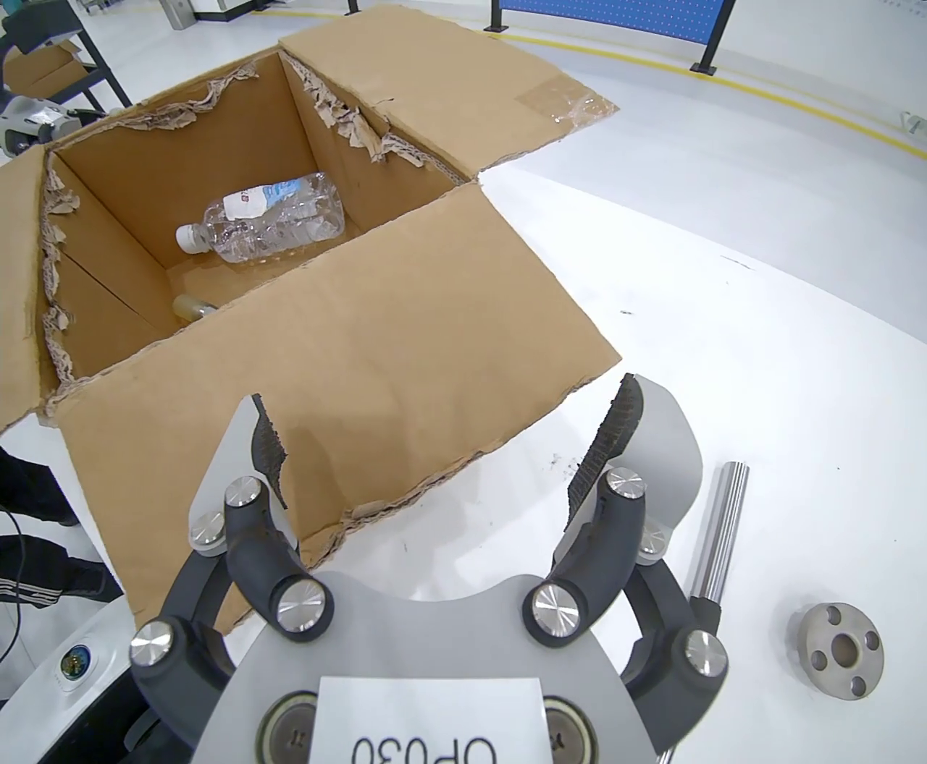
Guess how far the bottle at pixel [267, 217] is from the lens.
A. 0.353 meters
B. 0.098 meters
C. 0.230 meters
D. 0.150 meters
A.
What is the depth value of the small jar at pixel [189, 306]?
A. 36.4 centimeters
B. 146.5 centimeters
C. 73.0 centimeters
A.
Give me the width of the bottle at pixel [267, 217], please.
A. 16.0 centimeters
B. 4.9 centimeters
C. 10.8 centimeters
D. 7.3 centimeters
D.
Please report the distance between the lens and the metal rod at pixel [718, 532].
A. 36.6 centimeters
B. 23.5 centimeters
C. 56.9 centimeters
B.
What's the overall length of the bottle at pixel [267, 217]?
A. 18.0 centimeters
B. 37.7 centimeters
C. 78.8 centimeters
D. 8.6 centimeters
A.
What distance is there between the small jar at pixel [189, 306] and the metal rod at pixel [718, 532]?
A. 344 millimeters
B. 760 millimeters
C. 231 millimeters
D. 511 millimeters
D.
